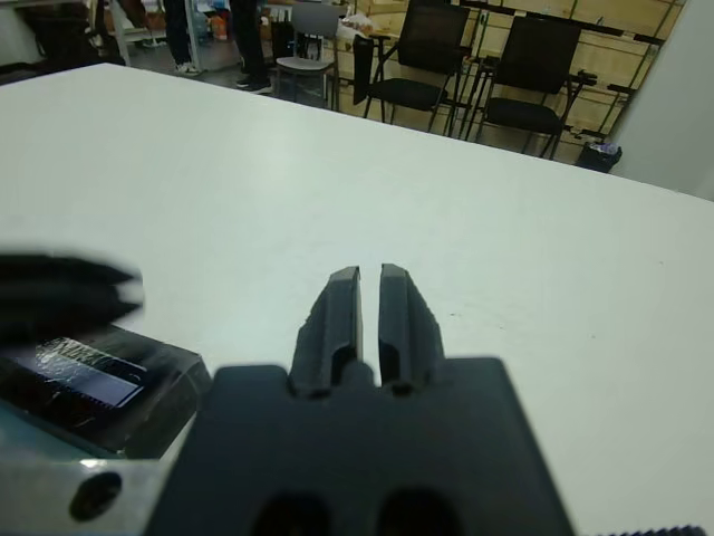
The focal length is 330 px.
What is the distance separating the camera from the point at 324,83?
91.79 inches

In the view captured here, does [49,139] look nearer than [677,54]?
Yes

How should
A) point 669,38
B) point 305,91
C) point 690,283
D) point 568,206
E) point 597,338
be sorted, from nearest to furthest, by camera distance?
point 597,338, point 690,283, point 568,206, point 669,38, point 305,91

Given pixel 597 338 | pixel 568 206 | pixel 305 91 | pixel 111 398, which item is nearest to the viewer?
pixel 111 398

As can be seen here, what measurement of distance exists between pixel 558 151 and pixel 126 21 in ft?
9.427

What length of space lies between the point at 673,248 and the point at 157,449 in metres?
0.484

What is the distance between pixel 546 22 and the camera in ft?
5.684

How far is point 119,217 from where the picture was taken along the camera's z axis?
0.970 ft

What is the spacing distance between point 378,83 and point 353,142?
5.860 feet

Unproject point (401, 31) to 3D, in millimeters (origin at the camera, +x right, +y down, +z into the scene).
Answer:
(200, -1558, 2015)

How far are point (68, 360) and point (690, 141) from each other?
8.323 ft

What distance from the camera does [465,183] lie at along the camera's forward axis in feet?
1.363

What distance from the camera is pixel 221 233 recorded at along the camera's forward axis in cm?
29.1

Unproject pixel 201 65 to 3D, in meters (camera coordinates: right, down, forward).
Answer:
(-1.509, -2.000, 2.968)

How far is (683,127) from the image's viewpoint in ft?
5.555

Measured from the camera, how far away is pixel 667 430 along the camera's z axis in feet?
0.633

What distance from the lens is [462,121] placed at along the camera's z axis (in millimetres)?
2174

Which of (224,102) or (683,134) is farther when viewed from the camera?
(683,134)

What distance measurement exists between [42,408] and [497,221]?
37.4cm

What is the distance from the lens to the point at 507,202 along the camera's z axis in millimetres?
388

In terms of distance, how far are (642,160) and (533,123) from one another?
0.677 m

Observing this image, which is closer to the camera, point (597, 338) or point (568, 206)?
point (597, 338)

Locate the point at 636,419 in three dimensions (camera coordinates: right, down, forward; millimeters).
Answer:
(161, 80, 197)
